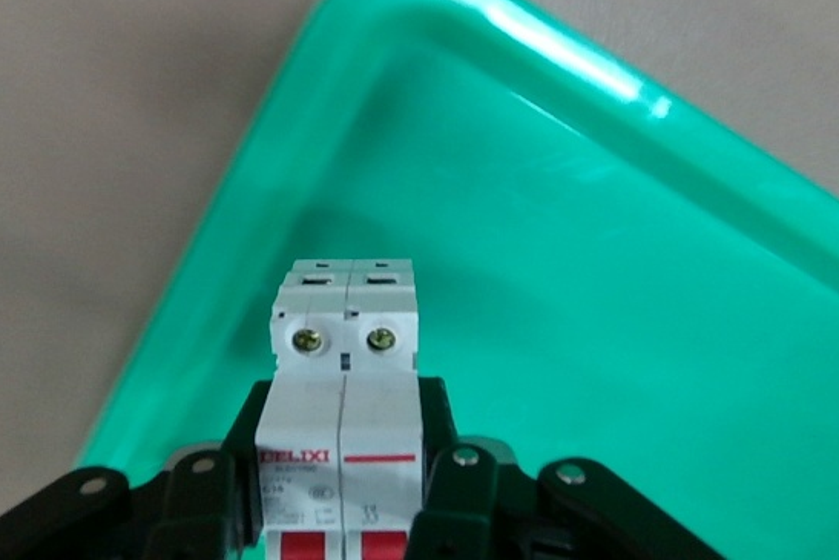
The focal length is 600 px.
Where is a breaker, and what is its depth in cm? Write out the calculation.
Location: (341, 461)
Edges: (264, 409), (419, 409)
Apparent size = 419 - 264 = 155 px
Real size ≈ 3.5 cm
Distance from the camera = focal length * real size / apparent size = 600 * 3.5 / 155 = 13.5 cm
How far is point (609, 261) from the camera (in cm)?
22.0
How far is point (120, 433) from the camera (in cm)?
21.9
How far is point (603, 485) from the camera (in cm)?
10.5
